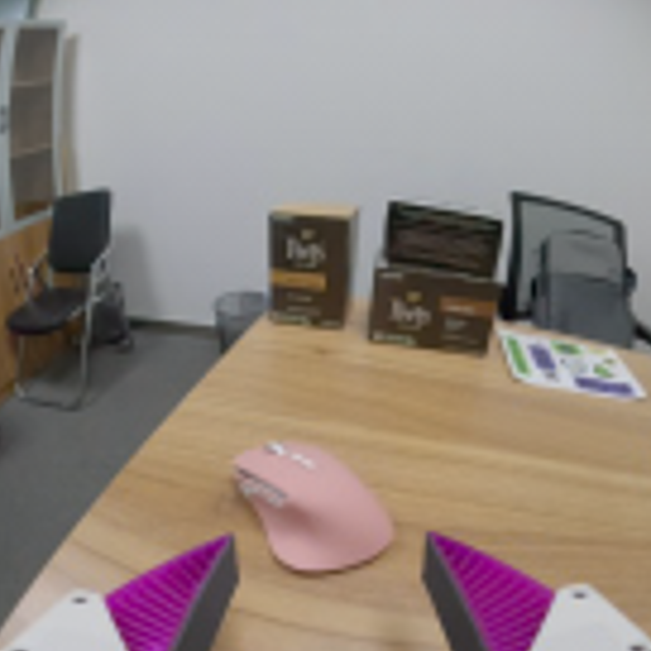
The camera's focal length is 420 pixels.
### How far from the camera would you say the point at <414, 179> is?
160.2 cm

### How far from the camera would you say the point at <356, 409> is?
38.9 cm

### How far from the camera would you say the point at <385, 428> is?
36.4 cm

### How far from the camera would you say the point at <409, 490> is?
29.7 cm

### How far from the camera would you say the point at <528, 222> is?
117.8 cm

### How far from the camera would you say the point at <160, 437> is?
34.1 cm

